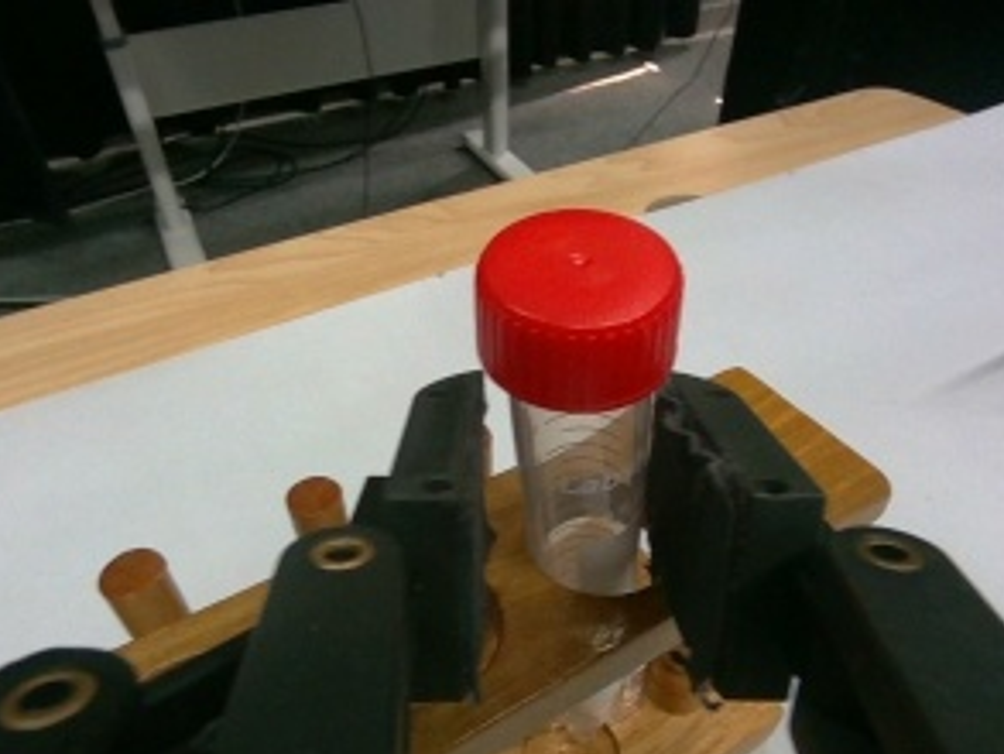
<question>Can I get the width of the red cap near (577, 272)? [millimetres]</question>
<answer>19 mm, roughly.</answer>
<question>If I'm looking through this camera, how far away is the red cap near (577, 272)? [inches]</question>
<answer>It's roughly 2.8 in from the lens.</answer>
